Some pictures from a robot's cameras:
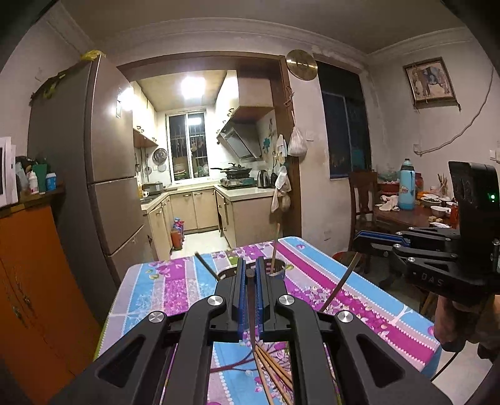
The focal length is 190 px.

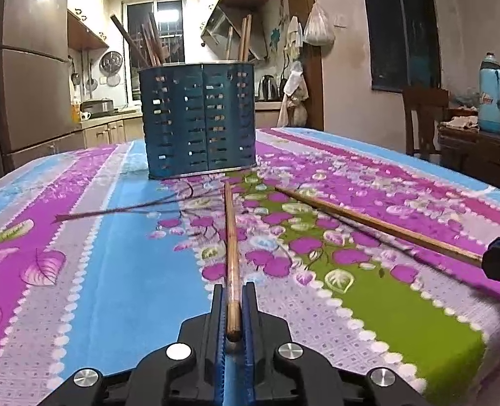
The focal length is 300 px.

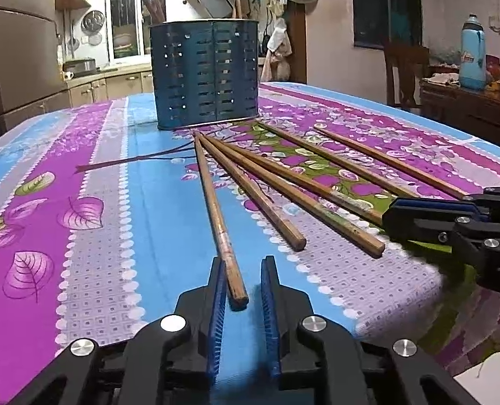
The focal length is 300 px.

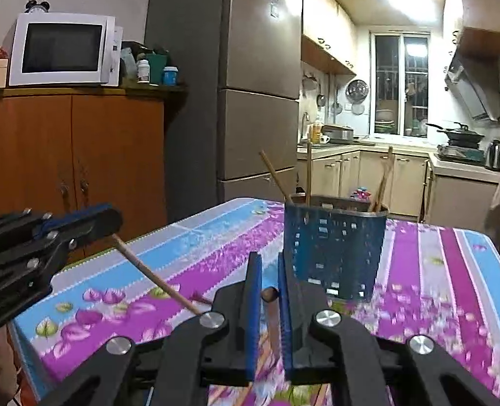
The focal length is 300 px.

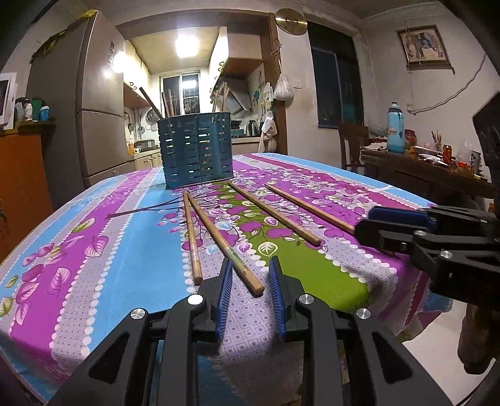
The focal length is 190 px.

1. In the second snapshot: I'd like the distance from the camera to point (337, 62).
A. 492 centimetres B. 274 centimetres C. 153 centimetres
C.
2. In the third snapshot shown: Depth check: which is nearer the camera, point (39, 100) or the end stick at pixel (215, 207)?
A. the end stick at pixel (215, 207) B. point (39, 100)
A.
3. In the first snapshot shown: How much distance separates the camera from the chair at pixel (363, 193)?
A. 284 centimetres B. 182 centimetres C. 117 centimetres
B.
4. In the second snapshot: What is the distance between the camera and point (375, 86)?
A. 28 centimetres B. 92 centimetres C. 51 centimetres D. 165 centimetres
D.
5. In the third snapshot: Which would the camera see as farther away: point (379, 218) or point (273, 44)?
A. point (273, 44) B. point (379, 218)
A.
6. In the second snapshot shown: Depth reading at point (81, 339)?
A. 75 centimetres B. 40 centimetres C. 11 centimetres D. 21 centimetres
C.
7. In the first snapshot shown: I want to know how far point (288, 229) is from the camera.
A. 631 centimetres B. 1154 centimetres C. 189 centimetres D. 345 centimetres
C.
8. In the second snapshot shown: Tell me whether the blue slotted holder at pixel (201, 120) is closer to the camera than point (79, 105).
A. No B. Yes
B.
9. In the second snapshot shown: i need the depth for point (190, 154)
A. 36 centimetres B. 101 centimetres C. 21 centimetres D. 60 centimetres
A.
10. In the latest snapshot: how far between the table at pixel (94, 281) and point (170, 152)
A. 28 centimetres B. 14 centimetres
A.
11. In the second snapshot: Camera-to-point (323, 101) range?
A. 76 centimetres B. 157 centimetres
B.
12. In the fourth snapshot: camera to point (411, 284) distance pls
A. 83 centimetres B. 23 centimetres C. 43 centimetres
C.
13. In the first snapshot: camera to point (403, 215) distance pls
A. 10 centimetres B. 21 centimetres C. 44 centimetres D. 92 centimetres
D.
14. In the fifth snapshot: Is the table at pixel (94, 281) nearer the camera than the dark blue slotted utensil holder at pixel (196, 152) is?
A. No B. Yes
B.
